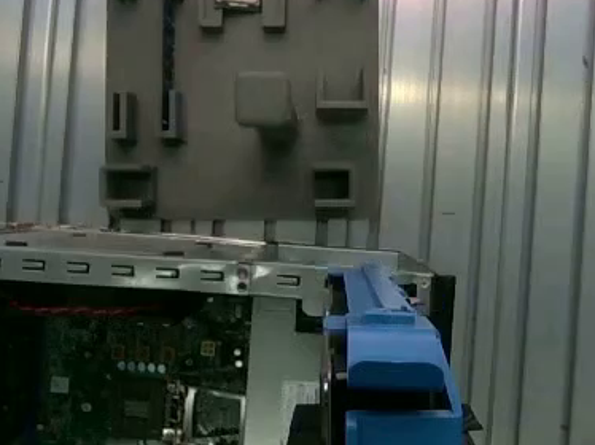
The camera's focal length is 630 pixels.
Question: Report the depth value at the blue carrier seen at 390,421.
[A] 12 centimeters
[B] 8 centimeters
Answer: [A] 12 centimeters

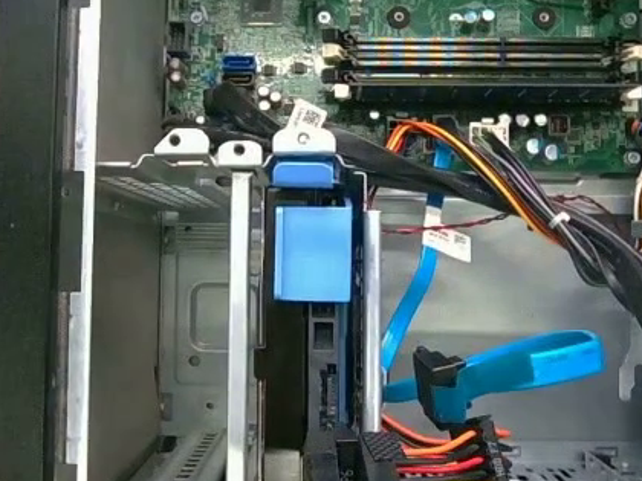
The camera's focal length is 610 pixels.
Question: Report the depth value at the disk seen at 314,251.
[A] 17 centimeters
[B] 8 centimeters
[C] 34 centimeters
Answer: [A] 17 centimeters

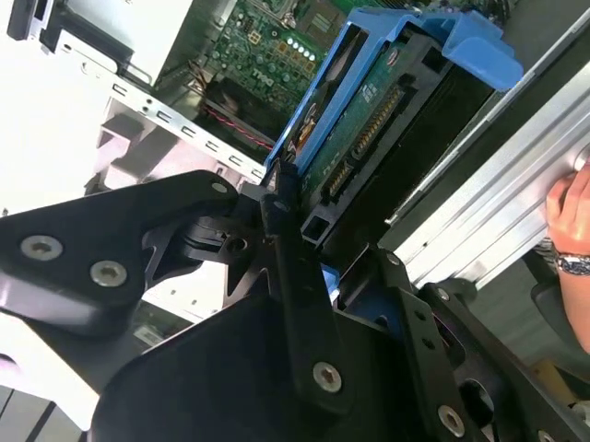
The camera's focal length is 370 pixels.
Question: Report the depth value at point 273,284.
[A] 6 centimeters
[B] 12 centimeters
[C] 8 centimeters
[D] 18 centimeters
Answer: [C] 8 centimeters

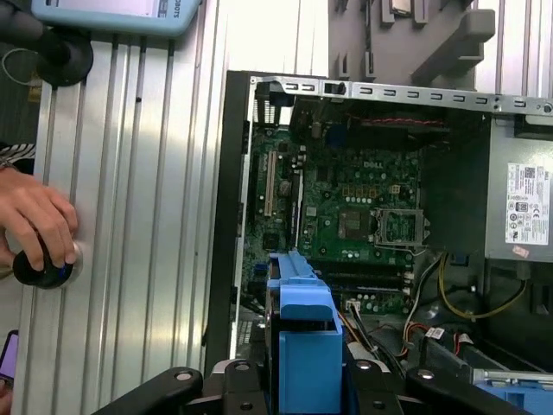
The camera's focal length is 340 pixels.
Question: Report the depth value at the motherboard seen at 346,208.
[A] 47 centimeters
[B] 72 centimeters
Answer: [A] 47 centimeters

